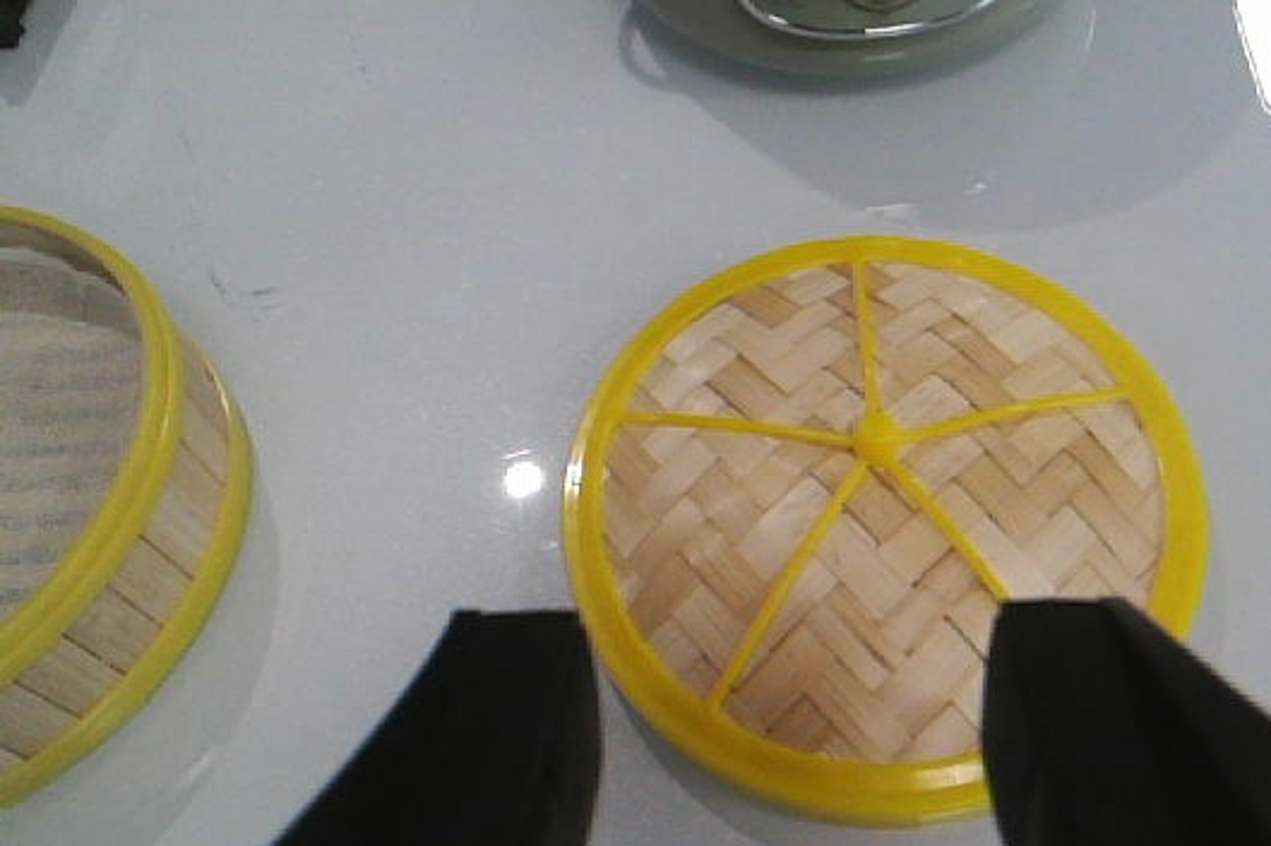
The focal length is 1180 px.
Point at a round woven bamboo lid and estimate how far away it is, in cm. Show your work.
Pixel: (868, 441)
Edge pixels: (649, 718), (1095, 315)
Size in pixels = sqrt((1095 - 649)**2 + (718 - 315)**2) = 601 px
Real size ~ 21.7 cm
Depth = focal length * real size / size in pixels = 1180 * 21.7 / 601 = 42.6 cm
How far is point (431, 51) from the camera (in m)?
0.580
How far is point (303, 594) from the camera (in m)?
0.421
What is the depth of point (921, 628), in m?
0.369
